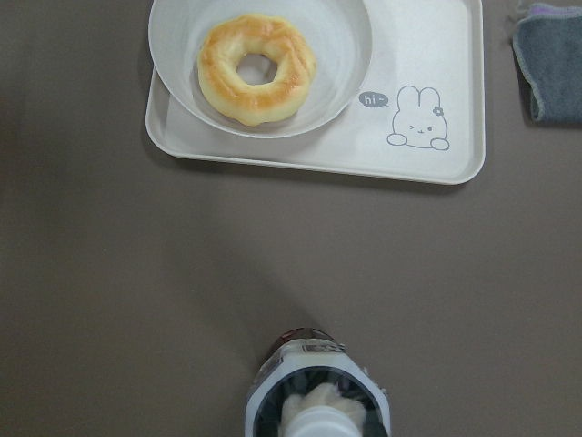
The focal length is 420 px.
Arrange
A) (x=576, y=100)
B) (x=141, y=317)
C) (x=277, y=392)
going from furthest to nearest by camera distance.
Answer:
(x=576, y=100) → (x=141, y=317) → (x=277, y=392)

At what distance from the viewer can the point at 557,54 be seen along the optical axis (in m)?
0.419

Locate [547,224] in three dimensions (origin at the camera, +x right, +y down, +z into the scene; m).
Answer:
(0.239, 0.003, 0.393)

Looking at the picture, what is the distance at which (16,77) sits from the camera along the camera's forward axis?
376 mm

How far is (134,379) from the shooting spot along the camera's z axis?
1.103 ft

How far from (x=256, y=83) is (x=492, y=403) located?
1.137 feet

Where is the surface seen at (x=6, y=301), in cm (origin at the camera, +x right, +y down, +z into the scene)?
(-22.9, 6.5, 33.9)

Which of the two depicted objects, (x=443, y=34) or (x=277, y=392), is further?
(x=443, y=34)

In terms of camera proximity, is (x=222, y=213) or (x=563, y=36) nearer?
(x=222, y=213)

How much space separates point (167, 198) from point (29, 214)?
11.4cm

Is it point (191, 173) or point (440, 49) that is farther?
point (440, 49)

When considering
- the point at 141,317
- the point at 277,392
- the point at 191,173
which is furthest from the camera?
the point at 191,173

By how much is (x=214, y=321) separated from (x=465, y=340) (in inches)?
8.49

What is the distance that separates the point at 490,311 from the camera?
1.222 ft

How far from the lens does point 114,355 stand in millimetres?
338

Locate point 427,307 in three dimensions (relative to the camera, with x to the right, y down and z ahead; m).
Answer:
(0.119, 0.075, 0.368)

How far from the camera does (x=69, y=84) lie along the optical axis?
379 mm

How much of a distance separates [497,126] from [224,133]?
0.262 m

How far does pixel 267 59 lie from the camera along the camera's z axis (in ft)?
1.275

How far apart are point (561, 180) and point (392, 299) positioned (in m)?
0.205

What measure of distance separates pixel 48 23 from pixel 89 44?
0.044 metres

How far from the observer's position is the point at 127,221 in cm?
36.0

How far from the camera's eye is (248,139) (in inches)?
14.96
